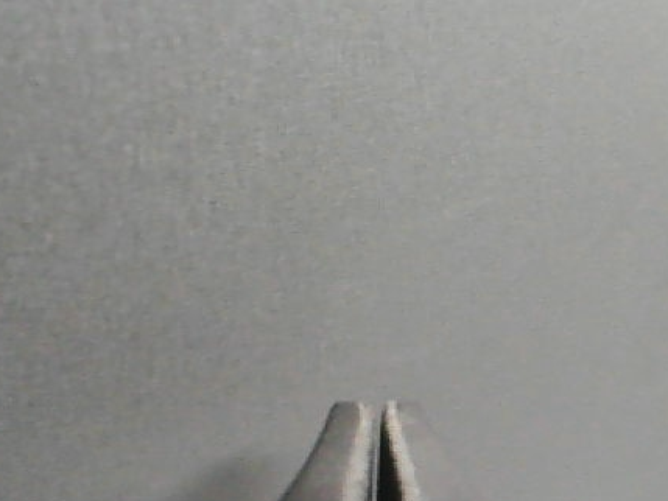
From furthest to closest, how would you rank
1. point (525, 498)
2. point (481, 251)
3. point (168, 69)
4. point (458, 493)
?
point (525, 498) → point (481, 251) → point (168, 69) → point (458, 493)

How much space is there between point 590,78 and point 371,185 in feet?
0.198

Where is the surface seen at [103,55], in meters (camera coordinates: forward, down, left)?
(0.115, -0.029, 0.034)

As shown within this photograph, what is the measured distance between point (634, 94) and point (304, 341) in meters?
0.098

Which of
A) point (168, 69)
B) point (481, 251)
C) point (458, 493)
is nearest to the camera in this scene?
point (458, 493)

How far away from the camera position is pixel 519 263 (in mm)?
170

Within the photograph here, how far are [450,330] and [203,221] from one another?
0.207 ft

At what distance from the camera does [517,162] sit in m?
0.164

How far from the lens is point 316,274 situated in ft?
0.471

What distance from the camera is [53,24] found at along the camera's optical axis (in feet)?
0.362

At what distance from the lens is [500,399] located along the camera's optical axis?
0.177 metres

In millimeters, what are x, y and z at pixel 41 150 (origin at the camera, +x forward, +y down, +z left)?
(114, -15, 42)

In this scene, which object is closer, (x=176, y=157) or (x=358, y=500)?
(x=358, y=500)

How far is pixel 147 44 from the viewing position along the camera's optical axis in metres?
0.117

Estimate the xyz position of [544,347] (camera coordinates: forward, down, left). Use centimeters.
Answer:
(18.0, 2.3, -5.0)

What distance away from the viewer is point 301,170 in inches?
5.39

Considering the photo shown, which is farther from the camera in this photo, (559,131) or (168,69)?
(559,131)

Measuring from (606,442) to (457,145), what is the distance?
0.098m

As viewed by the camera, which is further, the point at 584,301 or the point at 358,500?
the point at 584,301

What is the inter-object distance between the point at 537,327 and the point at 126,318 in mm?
96

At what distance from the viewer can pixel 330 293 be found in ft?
0.480

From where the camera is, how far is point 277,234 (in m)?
0.137

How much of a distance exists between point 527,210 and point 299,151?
59mm
